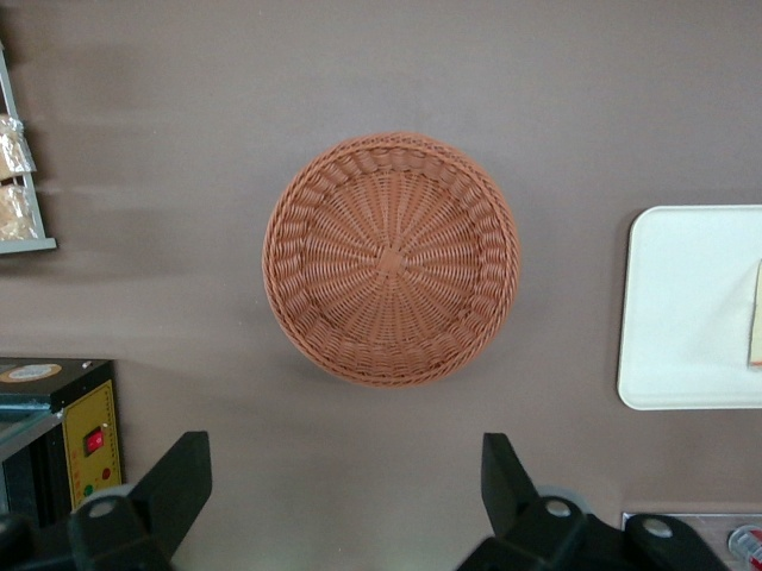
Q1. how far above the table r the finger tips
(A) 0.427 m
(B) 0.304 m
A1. A

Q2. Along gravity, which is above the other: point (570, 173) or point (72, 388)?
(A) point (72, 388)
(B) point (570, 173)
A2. A

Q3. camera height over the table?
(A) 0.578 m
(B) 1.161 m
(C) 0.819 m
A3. A

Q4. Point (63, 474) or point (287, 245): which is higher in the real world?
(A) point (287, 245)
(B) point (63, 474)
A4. B

